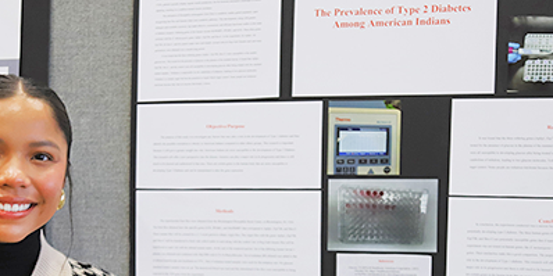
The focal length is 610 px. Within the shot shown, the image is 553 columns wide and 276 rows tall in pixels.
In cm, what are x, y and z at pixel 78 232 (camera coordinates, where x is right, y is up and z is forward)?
(-36, -17, 108)

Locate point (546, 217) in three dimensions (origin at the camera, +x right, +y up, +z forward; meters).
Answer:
(0.44, -0.13, 1.07)

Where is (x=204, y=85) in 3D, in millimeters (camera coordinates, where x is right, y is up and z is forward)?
(-130, 94, 1102)

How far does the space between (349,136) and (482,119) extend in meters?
0.22

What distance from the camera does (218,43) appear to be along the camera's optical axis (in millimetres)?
1112

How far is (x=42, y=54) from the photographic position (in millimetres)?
1093

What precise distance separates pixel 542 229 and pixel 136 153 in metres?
0.70

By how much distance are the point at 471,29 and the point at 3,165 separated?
2.60 ft

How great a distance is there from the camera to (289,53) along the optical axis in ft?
3.63

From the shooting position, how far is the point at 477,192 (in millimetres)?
1078

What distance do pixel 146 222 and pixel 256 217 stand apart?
0.20m

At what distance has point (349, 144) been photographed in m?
1.08

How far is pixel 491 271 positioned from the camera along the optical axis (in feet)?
3.50

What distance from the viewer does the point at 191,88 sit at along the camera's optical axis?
110 cm

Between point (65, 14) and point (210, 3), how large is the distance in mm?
271

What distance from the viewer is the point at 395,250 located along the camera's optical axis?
3.51 feet

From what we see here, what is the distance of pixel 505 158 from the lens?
1.08m

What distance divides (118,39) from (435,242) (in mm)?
666
